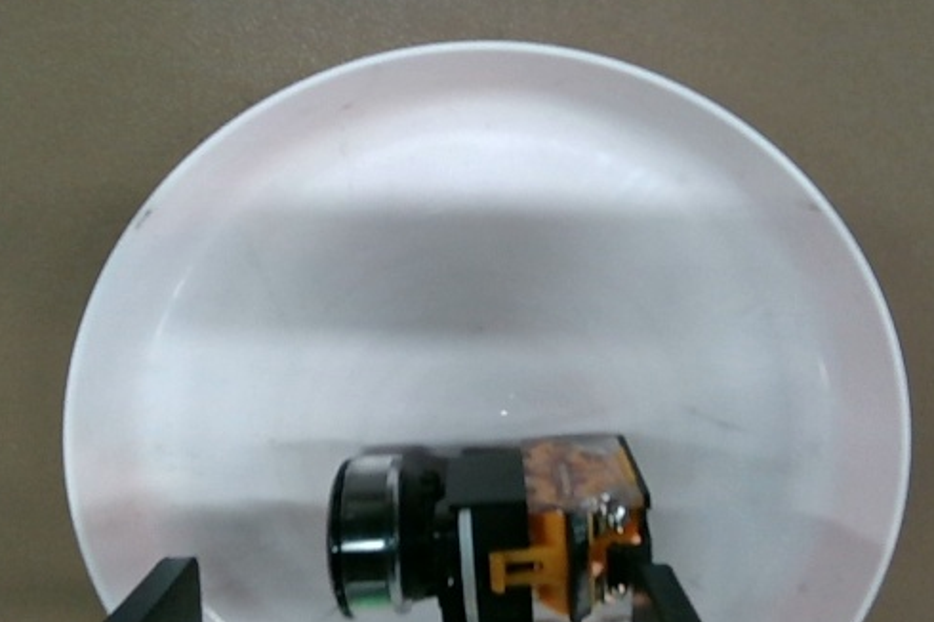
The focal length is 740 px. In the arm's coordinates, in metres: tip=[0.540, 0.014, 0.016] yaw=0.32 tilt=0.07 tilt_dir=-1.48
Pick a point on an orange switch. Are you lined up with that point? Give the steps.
Orange switch: at (487, 535)
Where the gripper would land: (423, 580)
Error right in the picture ~ 0.014 m
Error up in the picture ~ 0.017 m
Picture right, in the arm's axes = (cos(yaw), sin(yaw)) = (cos(0.32), sin(0.32)) = (0.949, 0.315)
Picture up, in the arm's axes = (-sin(yaw), cos(yaw)) = (-0.315, 0.949)
Move = error right * picture right + error up * picture up = 0.014 * (0.949, 0.315) + 0.017 * (-0.315, 0.949) = (0.008, 0.021) m
Target = tip + move = (0.540, 0.014) + (0.008, 0.021) = (0.548, 0.035) m
Length of the move = sqrt(0.008**2 + 0.021**2) = 0.022 m
Lined up (within 0.02 m)? 0.022 >= 0.02, so no
